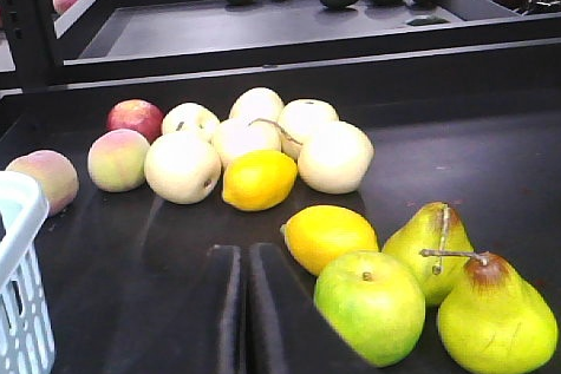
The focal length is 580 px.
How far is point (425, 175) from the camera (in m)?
0.68
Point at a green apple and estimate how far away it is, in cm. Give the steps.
Location: (367, 294)
Edges: (333, 261), (415, 343)
Apparent size = √((415 − 333)² + (343 − 261)²) = 116 px
Actual size ≈ 8.0 cm
Distance = focal length × actual size / apparent size = 580 × 8.0 / 116 = 40.0 cm
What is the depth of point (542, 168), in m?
0.67
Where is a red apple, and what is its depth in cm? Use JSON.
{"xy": [137, 115], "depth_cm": 77.0}
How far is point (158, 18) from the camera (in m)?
1.49
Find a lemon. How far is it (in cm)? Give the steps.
Location: (320, 233)
Edges: (289, 250), (366, 219)
Apparent size = √((366 − 289)² + (250 − 219)²) = 83 px
Actual size ≈ 7.3 cm
Distance = focal length × actual size / apparent size = 580 × 7.3 / 83 = 51.0 cm
